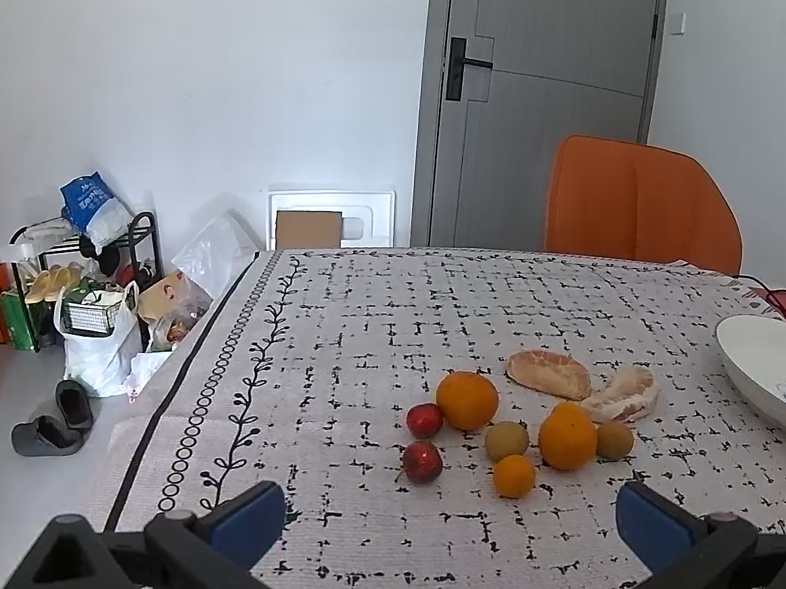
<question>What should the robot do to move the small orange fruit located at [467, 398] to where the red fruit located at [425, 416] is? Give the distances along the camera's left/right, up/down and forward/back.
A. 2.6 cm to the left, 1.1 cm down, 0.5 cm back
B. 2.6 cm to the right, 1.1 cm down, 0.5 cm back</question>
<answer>A</answer>
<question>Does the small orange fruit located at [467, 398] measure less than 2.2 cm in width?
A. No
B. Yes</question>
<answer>A</answer>
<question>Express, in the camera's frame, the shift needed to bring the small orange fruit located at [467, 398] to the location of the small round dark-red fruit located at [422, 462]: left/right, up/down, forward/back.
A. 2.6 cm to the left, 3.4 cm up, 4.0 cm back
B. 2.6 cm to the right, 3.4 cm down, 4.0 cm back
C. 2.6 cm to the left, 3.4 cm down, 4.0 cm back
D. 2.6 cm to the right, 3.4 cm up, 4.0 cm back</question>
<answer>C</answer>
